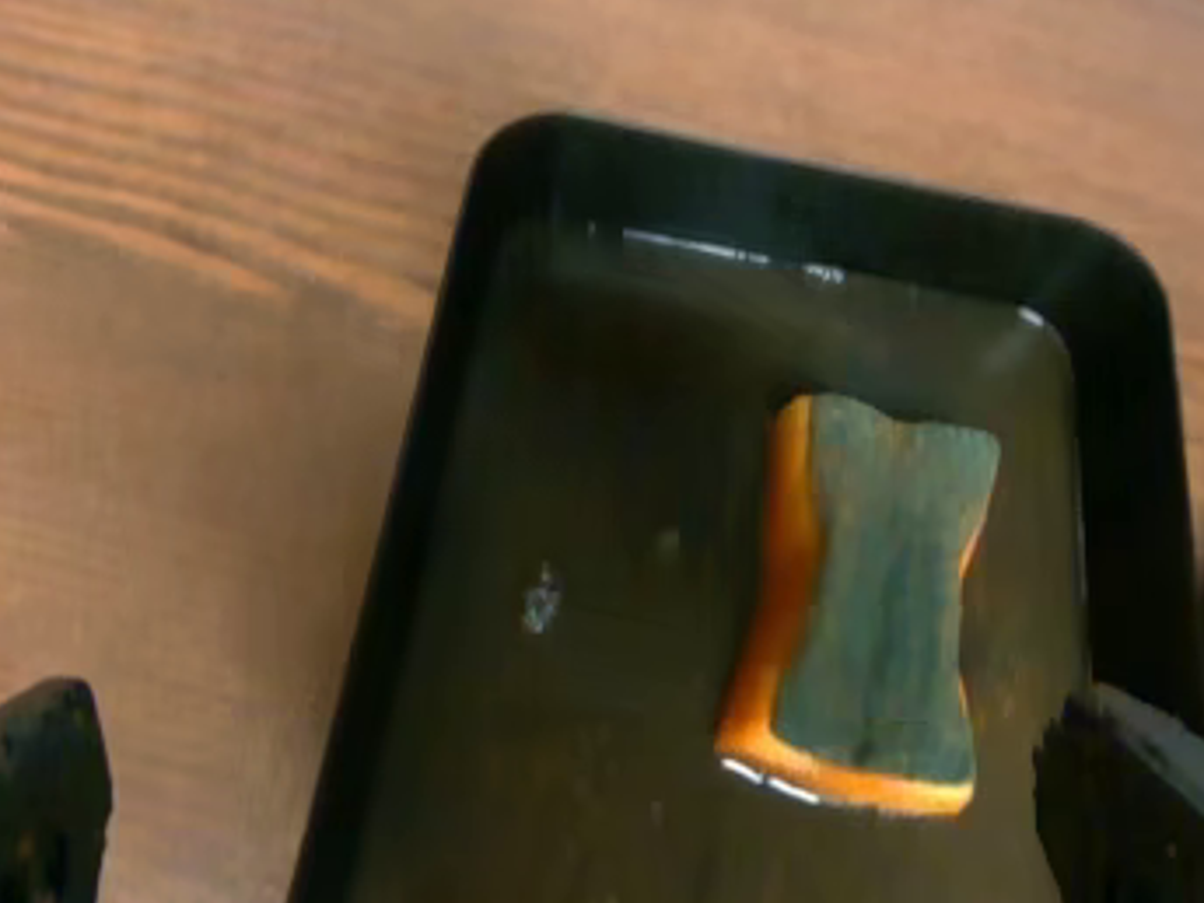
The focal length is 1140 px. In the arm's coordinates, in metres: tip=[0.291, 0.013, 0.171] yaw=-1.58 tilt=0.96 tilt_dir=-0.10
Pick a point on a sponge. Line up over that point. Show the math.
Sponge: pixel (866, 600)
Where the gripper would land: (465, 874)
Offset right in the image ≈ 0.086 m
Offset up in the image ≈ 0.058 m
Image right, in the arm's axes = (cos(yaw), sin(yaw)) = (cos(-1.58), sin(-1.58)) = (-0.009, -1.000)
Image up, in the arm's axes = (-sin(yaw), cos(yaw)) = (1.000, -0.009)
Move = offset right × image right + offset up × image up = 0.086 × (-0.009, -1.000) + 0.058 × (1.000, -0.009) = (0.057, -0.087) m
Goal = tip + move = (0.291, 0.013) + (0.057, -0.087) = (0.348, -0.074) m
Distance to move = √(0.057² + (-0.087)²) = 0.104 m
Already lined up (within 0.02 m)? 0.104 ≥ 0.02, so no
